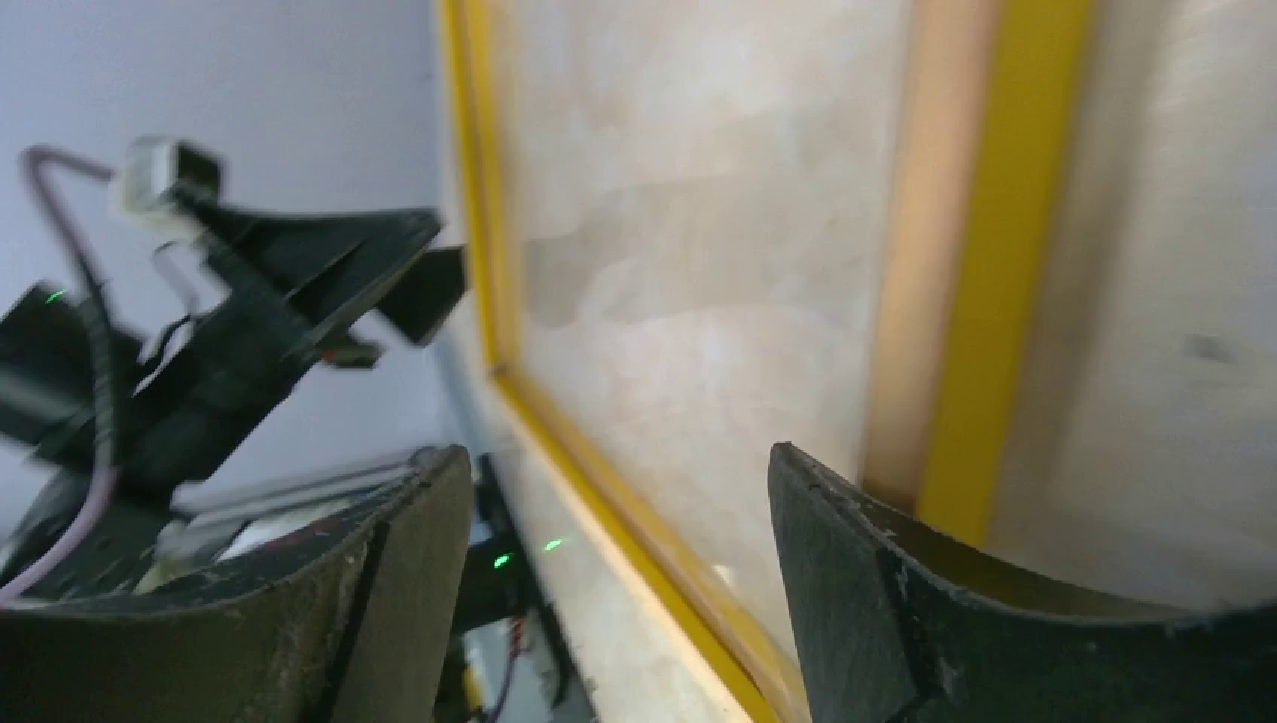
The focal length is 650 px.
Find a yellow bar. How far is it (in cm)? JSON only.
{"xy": [1039, 56], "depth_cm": 8.9}
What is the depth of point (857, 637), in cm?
9.2
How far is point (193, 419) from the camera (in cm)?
33.5
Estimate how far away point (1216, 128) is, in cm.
7.7
